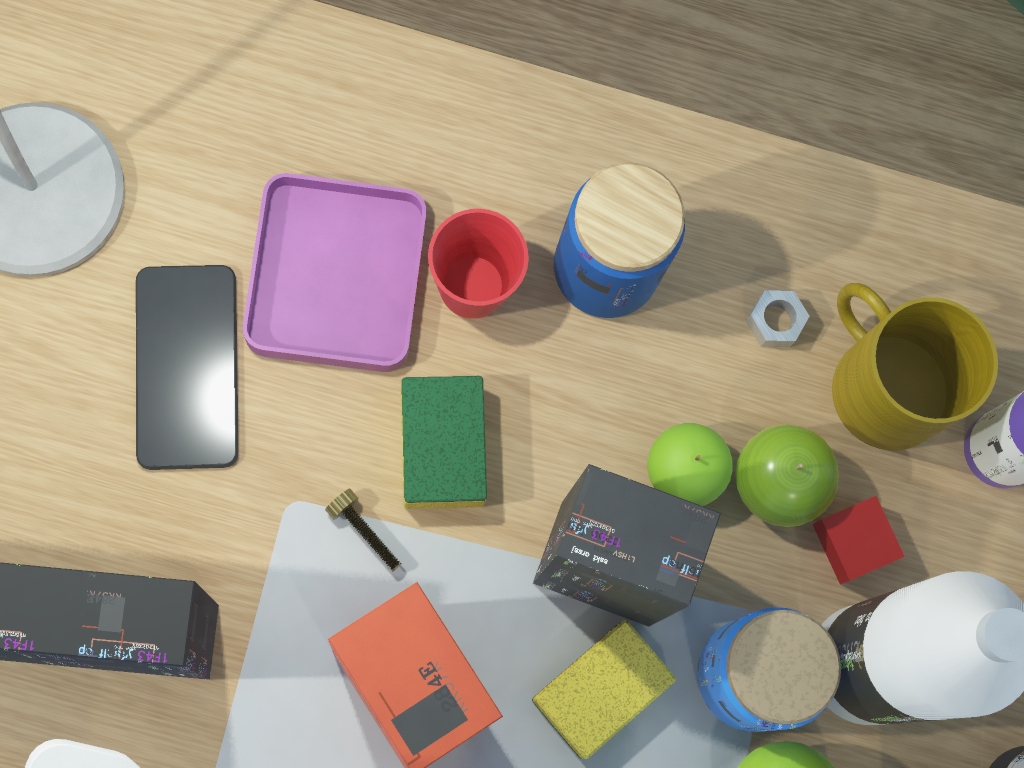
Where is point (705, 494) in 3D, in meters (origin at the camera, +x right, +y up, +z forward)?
(0.138, -0.079, 1.316)

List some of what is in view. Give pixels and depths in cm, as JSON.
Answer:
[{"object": "sponge", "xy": [604, 689], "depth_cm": 130.0}, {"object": "tray", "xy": [334, 272], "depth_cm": 137.4}]

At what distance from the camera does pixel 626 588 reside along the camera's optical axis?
3.908 ft

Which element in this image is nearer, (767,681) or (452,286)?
(767,681)

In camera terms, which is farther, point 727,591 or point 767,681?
point 727,591

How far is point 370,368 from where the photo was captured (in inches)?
53.44

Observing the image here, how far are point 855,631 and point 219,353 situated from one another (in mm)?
497

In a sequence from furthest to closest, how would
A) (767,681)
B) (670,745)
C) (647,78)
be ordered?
1. (647,78)
2. (670,745)
3. (767,681)

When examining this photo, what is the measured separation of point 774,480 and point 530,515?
0.181 metres

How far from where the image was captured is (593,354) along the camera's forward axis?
1.379 meters

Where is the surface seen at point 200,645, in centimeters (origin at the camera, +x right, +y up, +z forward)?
(-20.6, -17.3, 122.1)

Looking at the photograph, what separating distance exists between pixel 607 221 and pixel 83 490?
426 millimetres

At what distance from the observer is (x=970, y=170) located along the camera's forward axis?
7.635 ft

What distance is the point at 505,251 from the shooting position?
1.346m

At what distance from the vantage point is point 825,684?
4.020ft

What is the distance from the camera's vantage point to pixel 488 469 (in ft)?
4.447

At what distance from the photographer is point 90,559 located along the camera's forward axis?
4.336 ft

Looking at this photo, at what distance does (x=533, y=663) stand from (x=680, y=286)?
30.5 centimetres
